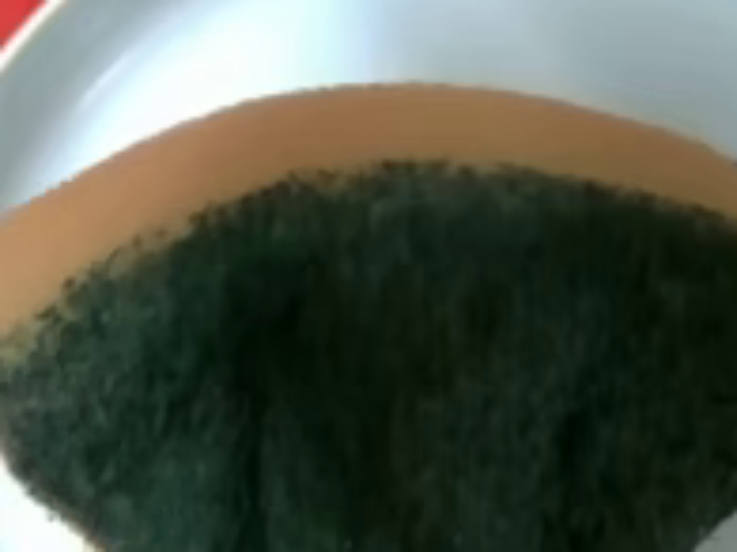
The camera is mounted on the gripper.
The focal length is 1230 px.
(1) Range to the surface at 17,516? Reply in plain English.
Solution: Roughly 0.179 m.
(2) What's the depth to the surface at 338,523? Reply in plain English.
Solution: 0.079 m from the camera.
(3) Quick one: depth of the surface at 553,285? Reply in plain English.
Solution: Somewhere near 0.077 m.
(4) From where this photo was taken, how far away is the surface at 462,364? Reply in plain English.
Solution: 0.077 m, roughly.
